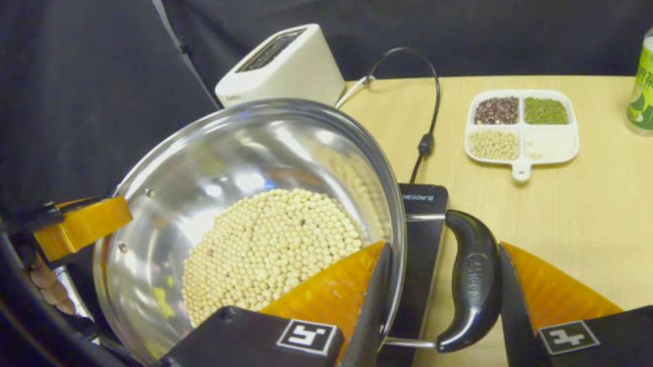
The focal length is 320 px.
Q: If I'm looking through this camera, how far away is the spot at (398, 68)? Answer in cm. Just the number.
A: 63.9
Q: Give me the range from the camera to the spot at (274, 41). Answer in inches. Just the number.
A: 21.0
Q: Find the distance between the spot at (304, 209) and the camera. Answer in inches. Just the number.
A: 9.2
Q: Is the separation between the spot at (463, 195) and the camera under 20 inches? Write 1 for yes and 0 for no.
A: 1
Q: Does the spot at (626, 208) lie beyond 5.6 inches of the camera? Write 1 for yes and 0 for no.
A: 1
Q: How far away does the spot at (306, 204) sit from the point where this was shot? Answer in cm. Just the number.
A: 23.7
